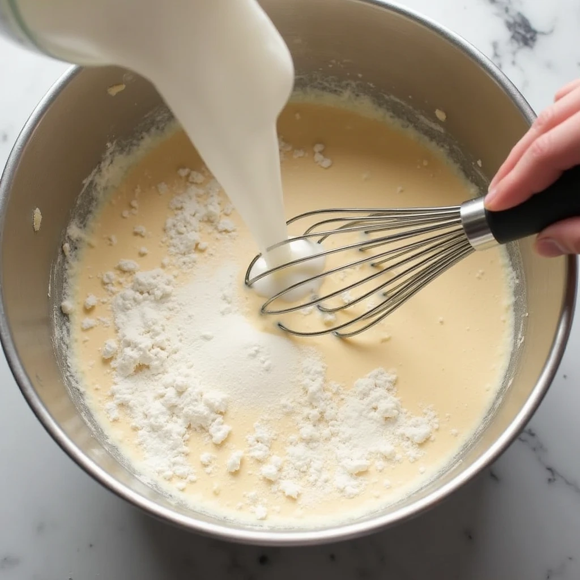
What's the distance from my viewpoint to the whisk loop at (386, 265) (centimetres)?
about 50.8cm
